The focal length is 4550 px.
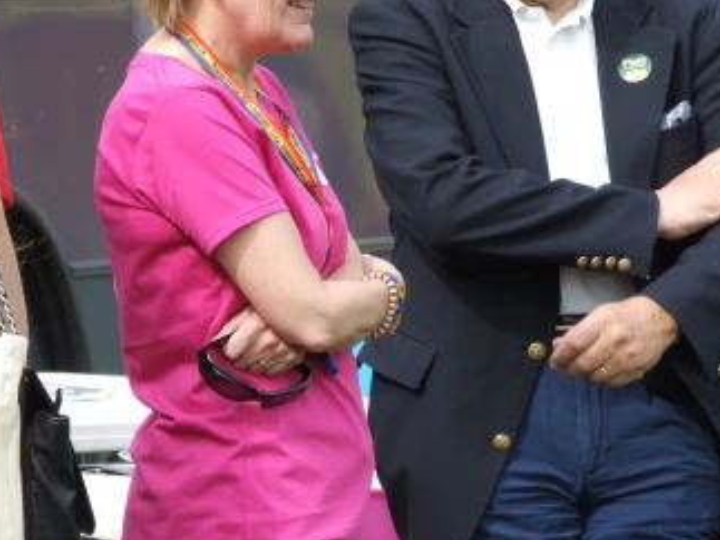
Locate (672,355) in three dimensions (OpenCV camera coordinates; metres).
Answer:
(0.43, 0.12, 6.30)

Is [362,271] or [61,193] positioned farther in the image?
[61,193]

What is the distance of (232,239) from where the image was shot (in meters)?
5.65

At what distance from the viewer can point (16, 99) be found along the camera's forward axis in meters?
12.3

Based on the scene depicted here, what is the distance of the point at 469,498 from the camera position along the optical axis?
6339 millimetres

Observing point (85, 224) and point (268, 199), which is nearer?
point (268, 199)

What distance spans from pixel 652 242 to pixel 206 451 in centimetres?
78

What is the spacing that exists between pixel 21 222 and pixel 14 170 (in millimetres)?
221

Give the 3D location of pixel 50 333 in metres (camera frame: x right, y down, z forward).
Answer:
(-0.87, 0.18, 12.83)

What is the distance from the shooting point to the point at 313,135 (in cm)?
1379

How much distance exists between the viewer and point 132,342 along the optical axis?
5.91 m

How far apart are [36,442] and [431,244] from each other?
3.94 feet

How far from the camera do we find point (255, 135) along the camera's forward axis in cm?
576

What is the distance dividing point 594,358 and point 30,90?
636 cm

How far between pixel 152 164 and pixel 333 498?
19.0 inches

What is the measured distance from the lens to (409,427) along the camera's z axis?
6464mm

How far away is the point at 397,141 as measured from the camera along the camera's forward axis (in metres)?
6.43

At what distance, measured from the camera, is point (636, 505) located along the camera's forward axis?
6.34 meters

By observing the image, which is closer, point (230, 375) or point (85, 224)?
point (230, 375)

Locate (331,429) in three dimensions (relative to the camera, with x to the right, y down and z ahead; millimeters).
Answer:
(-37, 204, 5811)

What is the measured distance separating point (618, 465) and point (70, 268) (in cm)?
641
